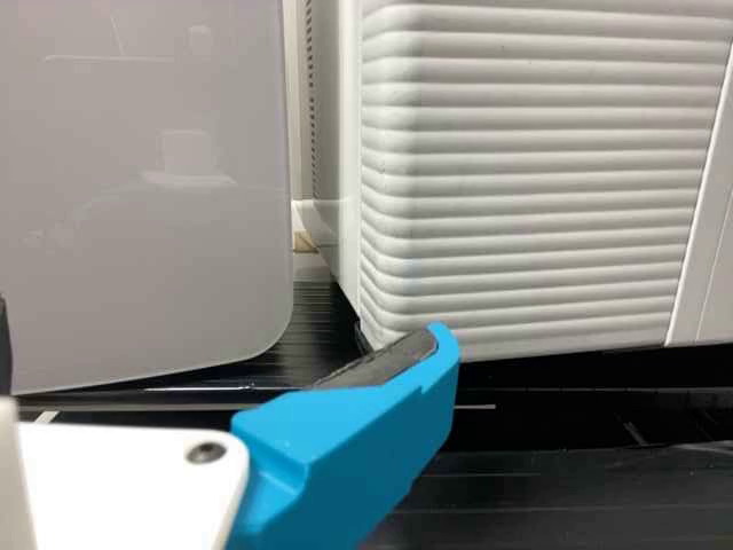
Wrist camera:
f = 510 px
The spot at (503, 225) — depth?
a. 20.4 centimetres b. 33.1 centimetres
a. 20.4 centimetres

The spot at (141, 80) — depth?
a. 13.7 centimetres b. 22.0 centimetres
b. 22.0 centimetres

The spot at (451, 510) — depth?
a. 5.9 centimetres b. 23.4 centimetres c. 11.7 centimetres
b. 23.4 centimetres

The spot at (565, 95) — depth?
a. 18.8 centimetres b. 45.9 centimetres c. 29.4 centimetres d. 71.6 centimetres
a. 18.8 centimetres

